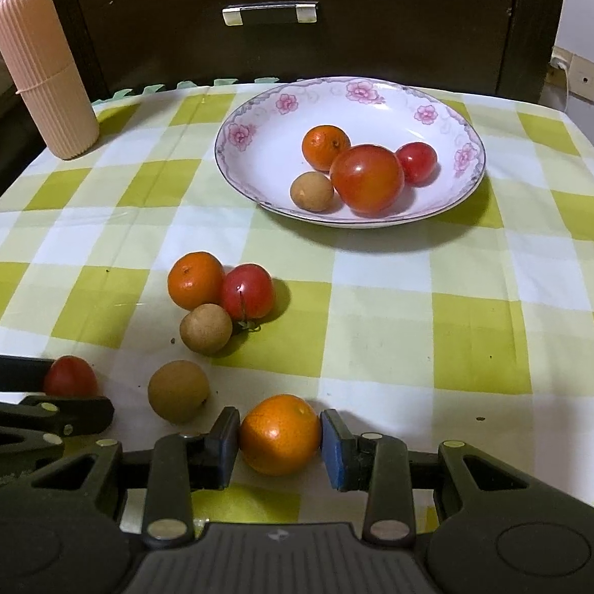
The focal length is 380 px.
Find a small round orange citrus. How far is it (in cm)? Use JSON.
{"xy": [281, 432], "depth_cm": 12.7}
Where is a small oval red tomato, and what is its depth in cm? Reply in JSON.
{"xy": [69, 376], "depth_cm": 16.2}
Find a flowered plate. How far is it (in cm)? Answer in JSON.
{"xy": [258, 154], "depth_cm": 25.0}
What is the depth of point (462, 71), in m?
0.268
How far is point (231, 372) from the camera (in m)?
0.185
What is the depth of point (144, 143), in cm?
29.8
